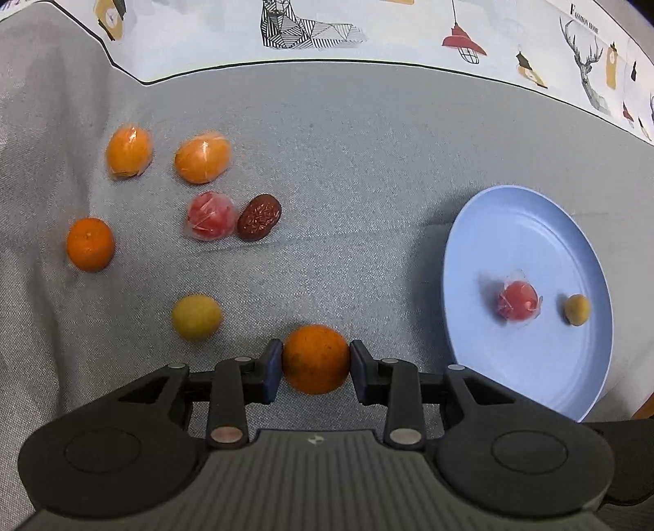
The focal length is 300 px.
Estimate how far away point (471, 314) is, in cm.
18.9
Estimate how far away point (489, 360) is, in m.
0.18
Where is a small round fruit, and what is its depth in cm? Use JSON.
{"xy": [196, 314], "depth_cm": 15.6}
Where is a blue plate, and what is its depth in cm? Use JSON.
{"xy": [507, 231], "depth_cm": 21.2}
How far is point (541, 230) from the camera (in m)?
0.22
